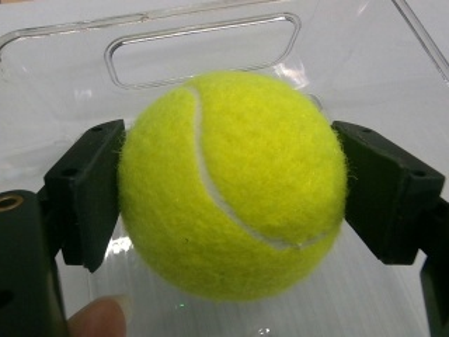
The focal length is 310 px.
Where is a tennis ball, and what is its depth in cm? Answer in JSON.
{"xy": [233, 164], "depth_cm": 7.5}
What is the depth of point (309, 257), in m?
0.08
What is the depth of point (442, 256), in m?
0.07
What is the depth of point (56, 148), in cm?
17.3
